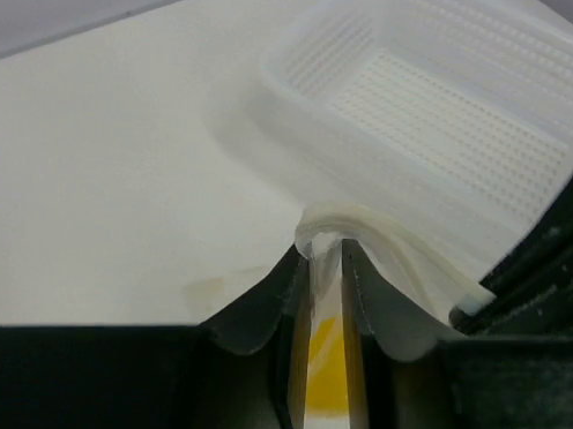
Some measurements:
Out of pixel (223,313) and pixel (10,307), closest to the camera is pixel (223,313).
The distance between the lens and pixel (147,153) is 480mm.
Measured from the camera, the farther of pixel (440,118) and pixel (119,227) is pixel (440,118).
